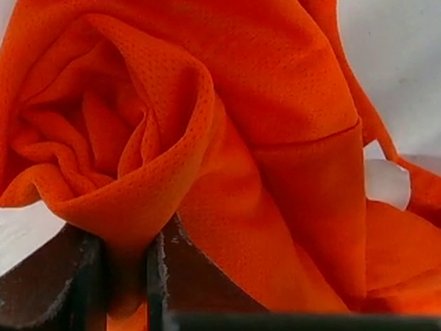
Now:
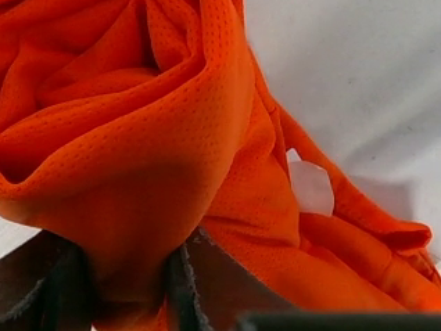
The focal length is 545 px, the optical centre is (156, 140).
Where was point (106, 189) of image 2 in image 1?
moved
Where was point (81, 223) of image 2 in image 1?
on the gripper
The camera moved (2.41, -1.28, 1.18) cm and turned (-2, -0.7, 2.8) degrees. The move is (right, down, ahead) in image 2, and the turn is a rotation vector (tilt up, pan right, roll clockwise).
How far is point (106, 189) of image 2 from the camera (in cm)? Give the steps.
Match in image 1: it moved, so can't triangulate
Depth by eye ≈ 11.0 cm
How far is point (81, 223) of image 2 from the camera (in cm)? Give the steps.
Match in image 1: it moves with the camera, so can't triangulate
Depth by eye ≈ 11.3 cm
